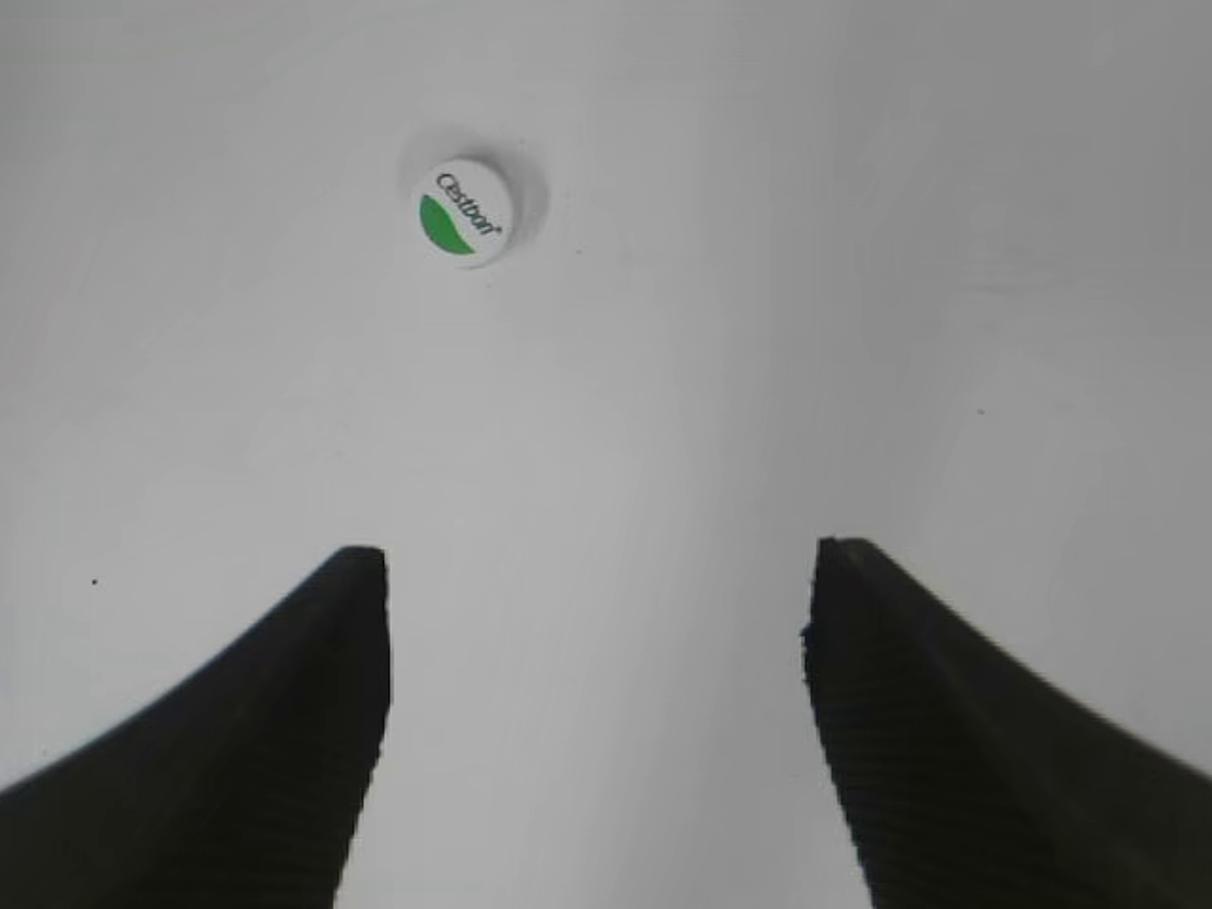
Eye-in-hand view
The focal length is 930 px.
Question: What depth does the camera see the white cap at? [millimetres] Format: JSON
Answer: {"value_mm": 258}

Question: Confirm or deny: the white cap is wider than 10 mm. Format: JSON
Answer: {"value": true}

